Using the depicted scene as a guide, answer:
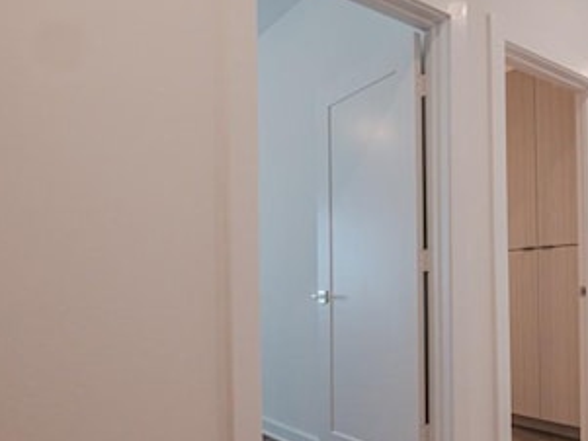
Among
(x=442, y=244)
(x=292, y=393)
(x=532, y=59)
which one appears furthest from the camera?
(x=292, y=393)

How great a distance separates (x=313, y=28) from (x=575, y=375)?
2.72m

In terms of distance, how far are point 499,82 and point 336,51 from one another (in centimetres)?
108

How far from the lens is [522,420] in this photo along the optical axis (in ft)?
11.5

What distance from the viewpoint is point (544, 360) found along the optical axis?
3.32 meters

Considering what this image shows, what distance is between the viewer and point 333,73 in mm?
3146

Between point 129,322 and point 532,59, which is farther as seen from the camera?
point 532,59

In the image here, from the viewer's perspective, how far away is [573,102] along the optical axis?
11.1 ft

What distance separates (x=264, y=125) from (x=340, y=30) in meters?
1.11

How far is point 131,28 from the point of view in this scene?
1632 mm

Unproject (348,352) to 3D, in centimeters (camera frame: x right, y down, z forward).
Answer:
(29, 68, 269)

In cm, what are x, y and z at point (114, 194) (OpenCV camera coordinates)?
(-45, -6, 155)

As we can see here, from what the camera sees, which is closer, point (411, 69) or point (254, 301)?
point (254, 301)

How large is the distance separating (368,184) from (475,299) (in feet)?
2.62

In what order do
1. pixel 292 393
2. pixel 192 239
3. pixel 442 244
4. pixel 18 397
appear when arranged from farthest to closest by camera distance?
pixel 292 393 → pixel 442 244 → pixel 192 239 → pixel 18 397

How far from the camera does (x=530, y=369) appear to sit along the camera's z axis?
3421 millimetres

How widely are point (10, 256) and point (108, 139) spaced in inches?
14.8

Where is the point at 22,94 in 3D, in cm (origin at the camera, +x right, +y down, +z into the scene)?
(-62, -28, 148)

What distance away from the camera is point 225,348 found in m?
1.62

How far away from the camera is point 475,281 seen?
7.09ft

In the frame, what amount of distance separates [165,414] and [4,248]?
1.85 ft

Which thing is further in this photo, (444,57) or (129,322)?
(444,57)

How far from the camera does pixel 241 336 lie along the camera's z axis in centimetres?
163
